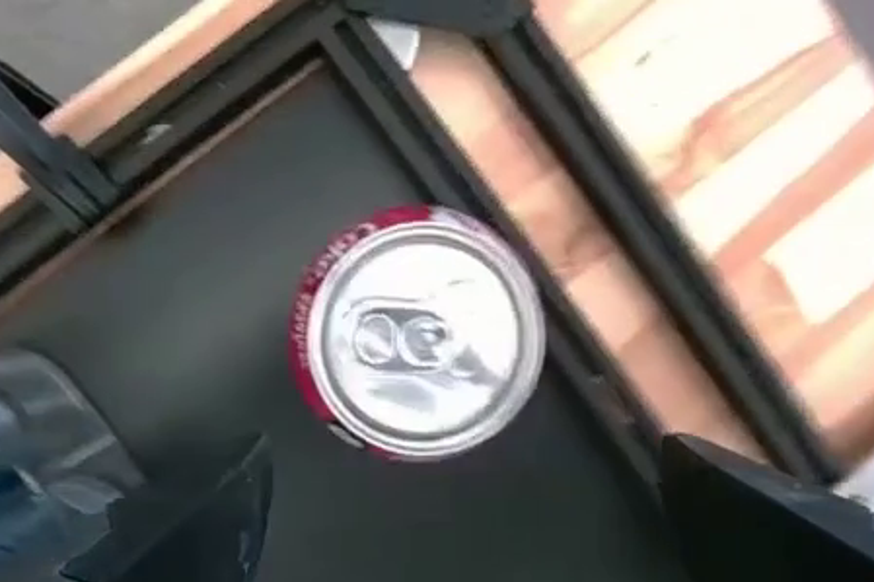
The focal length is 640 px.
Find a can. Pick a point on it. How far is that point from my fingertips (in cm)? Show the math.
Where the fingertips would meet: at (465, 462), depth ≈ 10.9 cm
Can: at (417, 324), depth ≈ 14.2 cm
Ahead = object depth - fingertip depth = 14.2 - 10.9 = 3.3 cm
Right of the fingertips ≈ -0.7 cm
Down from the fingertips ≈ -2.5 cm
Straight-line distance = sqrt(ahead^2 + right^2 + down^2) = sqrt(3.3^2 + (-0.7)^2 + (-2.5)^2) = 4.2 cm
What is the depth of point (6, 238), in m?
0.235
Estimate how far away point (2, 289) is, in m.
0.245
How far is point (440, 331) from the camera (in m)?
0.143
